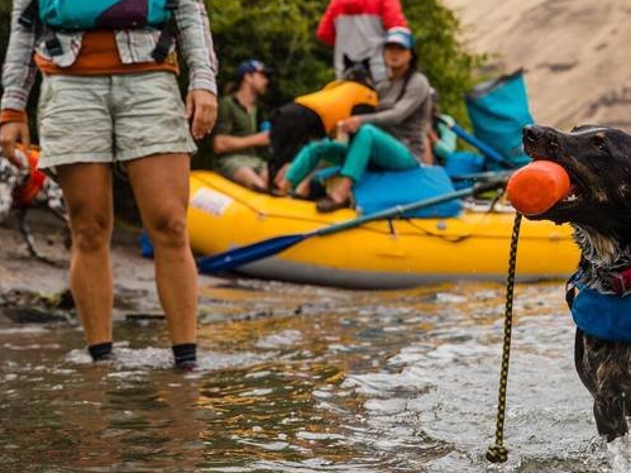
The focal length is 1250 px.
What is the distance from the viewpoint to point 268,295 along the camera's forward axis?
449 inches

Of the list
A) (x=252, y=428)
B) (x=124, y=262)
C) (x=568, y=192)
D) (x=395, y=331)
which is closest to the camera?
(x=568, y=192)

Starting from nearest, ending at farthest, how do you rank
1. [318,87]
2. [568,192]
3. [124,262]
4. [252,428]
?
[568,192], [252,428], [124,262], [318,87]

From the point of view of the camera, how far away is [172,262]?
630 cm

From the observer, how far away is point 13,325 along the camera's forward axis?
8.76 m

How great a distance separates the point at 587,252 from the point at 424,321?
176 inches

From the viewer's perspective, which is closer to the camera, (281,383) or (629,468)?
(629,468)

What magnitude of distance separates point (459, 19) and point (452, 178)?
342 inches

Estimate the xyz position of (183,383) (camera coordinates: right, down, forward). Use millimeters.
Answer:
(-625, 705, 6071)

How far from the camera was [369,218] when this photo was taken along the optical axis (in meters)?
11.8

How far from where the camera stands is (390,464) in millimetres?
4444

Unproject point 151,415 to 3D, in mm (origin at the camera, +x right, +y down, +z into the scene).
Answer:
(-676, 741, 5268)

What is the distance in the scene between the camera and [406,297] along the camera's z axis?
10985mm

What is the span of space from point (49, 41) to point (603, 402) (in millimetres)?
3146

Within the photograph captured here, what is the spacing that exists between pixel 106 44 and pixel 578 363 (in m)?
2.77

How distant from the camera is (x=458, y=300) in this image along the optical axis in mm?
10335

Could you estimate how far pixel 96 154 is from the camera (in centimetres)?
599

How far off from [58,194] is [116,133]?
254 inches

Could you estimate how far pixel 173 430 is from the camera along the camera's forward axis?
4954 millimetres

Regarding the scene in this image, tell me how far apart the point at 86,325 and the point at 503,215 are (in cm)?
635

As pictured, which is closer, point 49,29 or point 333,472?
point 333,472

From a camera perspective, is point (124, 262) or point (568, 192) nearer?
point (568, 192)

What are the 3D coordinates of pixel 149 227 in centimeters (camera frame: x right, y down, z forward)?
(-82, -5, 629)
